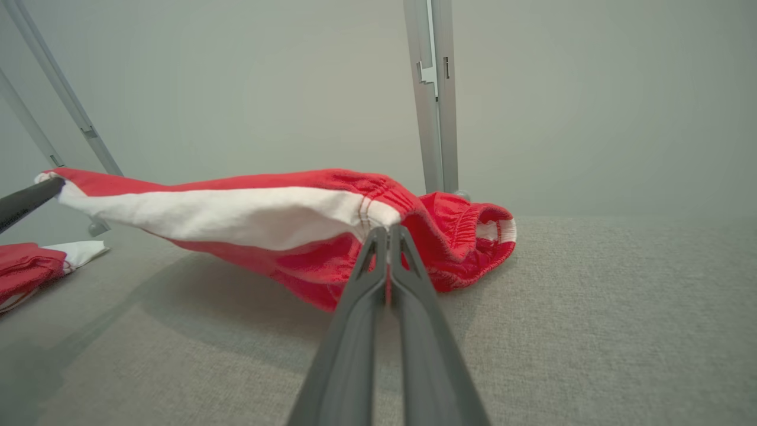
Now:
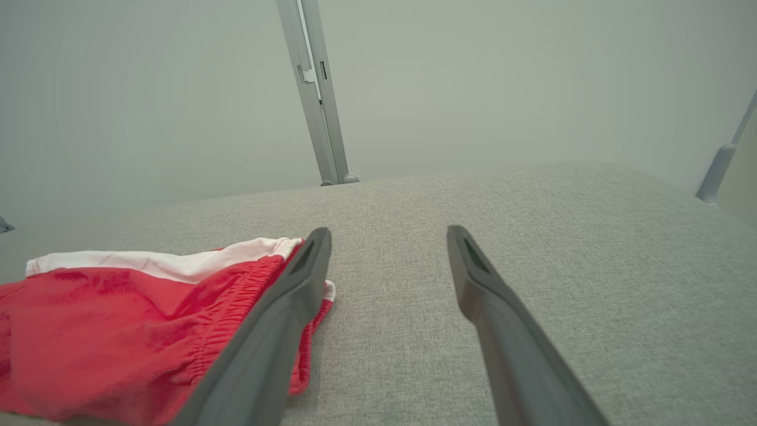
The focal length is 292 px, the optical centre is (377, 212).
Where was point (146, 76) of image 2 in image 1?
[260, 74]
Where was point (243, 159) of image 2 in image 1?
[344, 164]
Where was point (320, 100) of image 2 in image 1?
[437, 98]
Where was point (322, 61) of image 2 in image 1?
[445, 57]
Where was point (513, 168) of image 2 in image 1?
[753, 228]
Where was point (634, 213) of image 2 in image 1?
out of view
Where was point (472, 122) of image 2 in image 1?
[643, 136]
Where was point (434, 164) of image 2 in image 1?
[576, 187]
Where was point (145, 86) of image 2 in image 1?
[259, 85]
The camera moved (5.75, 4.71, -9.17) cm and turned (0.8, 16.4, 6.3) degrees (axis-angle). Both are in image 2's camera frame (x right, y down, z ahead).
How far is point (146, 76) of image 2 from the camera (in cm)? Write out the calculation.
Match in image 1: (260, 74)
Lens distortion: too large to triangulate
Depth by eye ~ 60.0 cm
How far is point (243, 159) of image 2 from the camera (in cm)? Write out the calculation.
Match in image 1: (344, 164)
Lens distortion: small
Corrected for the turn = (344, 164) rotated by (-0.8, -16.4, -6.3) degrees = (249, 174)
Shift in y = 174 - 159 = 15 px
Pixels from centre = 174 - 212 = -38 px
Depth = (focal length * move down - pixels from centre * move ahead) / shift = (292 * 4.71 - (-38) * (-9.17)) / 15 = (1375.32 - 348.46) / 15 = 1026.86 / 15 = 68.5 cm
